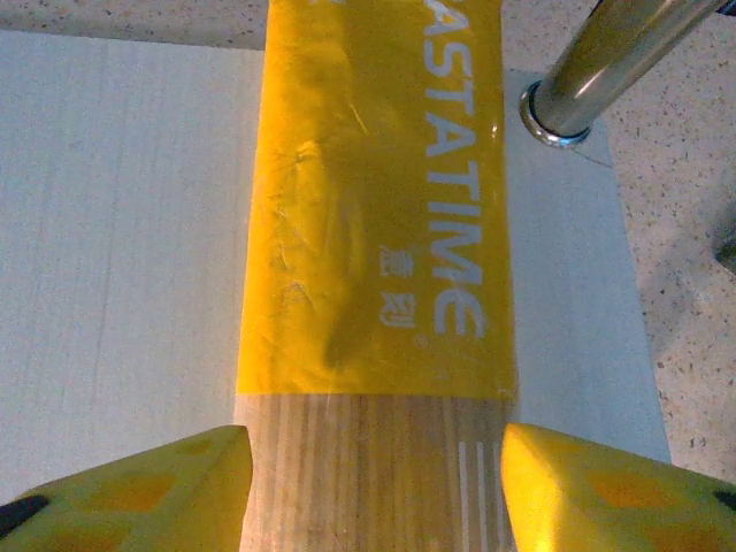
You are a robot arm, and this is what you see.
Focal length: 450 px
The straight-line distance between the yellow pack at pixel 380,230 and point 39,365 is 10.3 cm.
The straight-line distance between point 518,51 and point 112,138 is 23.0 cm.
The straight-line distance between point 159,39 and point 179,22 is 1.5 cm.
